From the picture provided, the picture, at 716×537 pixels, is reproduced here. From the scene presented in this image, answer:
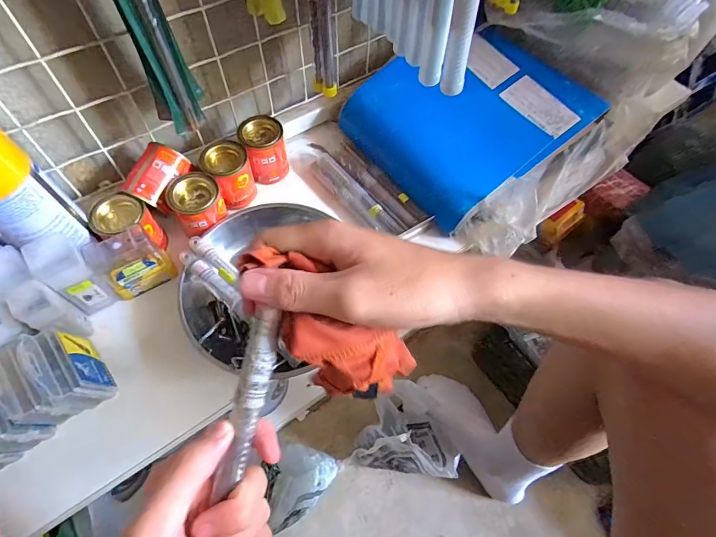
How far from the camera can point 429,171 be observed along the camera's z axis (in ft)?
1.62

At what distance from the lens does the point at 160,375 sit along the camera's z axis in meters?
0.44

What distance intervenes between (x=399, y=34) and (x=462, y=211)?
0.20 meters

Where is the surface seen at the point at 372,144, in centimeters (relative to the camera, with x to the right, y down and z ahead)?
(1.9, -16.6, 52.7)

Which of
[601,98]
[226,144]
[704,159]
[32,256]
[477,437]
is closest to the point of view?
[32,256]

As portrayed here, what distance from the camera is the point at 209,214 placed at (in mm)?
439

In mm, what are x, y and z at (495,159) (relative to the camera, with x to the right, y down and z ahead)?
(175, -139, 499)

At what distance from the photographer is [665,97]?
2.147ft

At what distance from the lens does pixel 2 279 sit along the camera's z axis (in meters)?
0.34

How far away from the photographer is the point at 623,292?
224mm

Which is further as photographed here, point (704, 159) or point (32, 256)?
point (704, 159)

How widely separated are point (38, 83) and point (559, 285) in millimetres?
488

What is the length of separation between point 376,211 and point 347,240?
285 millimetres

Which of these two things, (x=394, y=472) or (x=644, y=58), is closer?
(x=644, y=58)

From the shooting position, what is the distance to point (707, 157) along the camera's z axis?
818mm

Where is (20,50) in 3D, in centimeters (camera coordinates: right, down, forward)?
(-30.5, -19.7, 35.4)

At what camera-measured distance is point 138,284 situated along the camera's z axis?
1.407 ft

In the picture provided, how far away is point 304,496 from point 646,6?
2.592 feet

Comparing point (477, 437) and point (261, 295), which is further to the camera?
point (477, 437)

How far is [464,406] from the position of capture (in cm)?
67.9

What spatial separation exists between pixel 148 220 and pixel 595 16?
1.904 ft

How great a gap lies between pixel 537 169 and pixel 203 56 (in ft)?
1.42

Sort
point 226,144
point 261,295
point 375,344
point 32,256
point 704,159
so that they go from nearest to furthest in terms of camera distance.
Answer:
point 261,295, point 375,344, point 32,256, point 226,144, point 704,159
